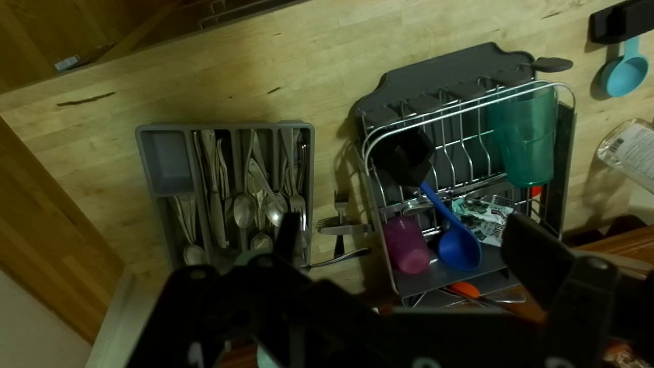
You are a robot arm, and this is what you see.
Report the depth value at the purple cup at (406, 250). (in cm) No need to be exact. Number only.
63
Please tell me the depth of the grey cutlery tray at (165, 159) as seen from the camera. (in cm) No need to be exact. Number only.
60
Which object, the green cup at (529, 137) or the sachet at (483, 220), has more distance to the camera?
sachet
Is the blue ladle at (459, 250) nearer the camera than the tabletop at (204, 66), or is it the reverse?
tabletop
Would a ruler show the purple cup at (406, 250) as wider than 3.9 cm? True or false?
true
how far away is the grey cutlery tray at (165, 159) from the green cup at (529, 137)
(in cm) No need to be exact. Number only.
55
